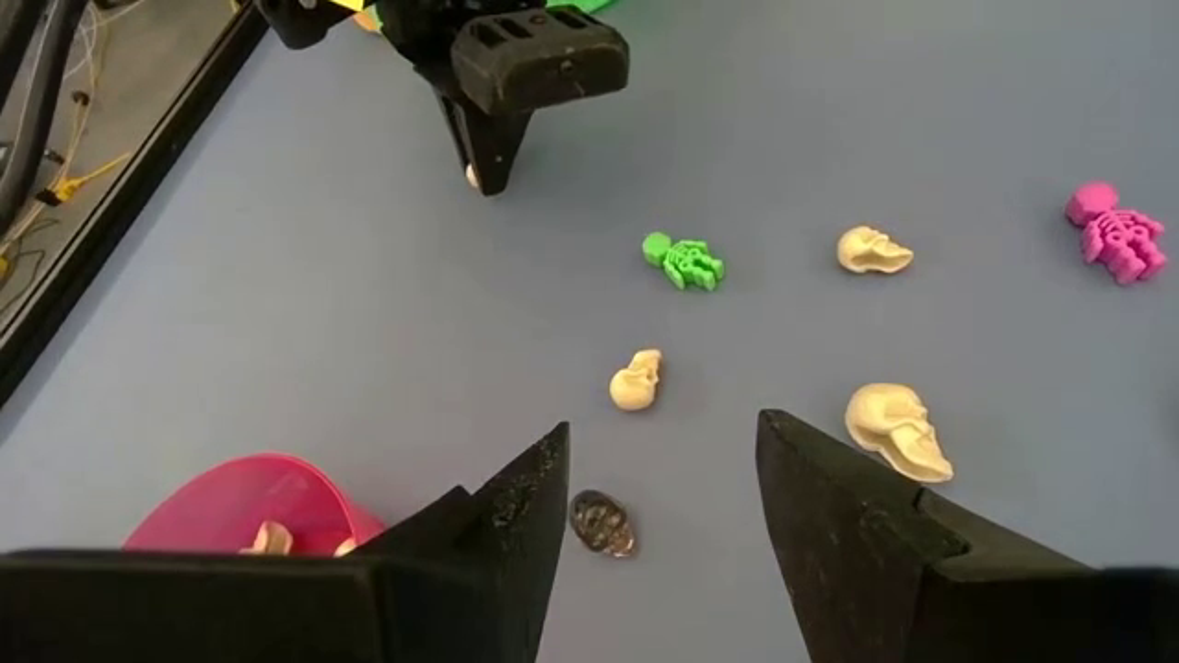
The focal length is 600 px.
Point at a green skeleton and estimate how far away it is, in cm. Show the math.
Position in the image: (686, 262)
Edge pixels: (645, 256), (723, 271)
Size in the image = √((723 − 645)² + (271 − 256)²) = 79 px
True size ≈ 3.2 cm
Depth = focal length × true size / size in the image = 600 × 3.2 / 79 = 24.3 cm
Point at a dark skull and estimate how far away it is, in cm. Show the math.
Position in the image: (603, 525)
Edge pixels: (585, 544), (623, 506)
Size in the image = √((623 − 585)² + (544 − 506)²) = 54 px
True size ≈ 1.7 cm
Depth = focal length × true size / size in the image = 600 × 1.7 / 54 = 18.9 cm
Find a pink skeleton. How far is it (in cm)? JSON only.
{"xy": [1115, 232], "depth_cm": 18.6}
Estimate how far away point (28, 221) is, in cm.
232.7
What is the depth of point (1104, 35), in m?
0.232
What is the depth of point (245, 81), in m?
0.461
